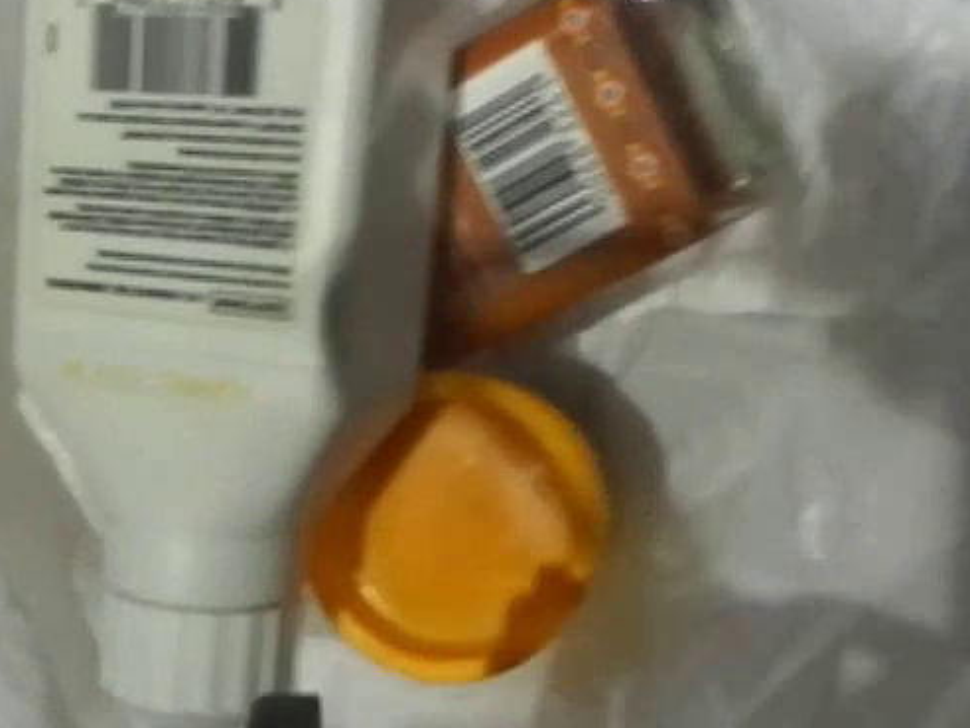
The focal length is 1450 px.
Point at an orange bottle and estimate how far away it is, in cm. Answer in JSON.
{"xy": [458, 521], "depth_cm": 26.1}
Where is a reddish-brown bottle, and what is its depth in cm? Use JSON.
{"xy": [564, 174], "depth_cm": 22.5}
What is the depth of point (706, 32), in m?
0.24
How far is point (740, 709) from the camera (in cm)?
29.5
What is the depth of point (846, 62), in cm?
24.0
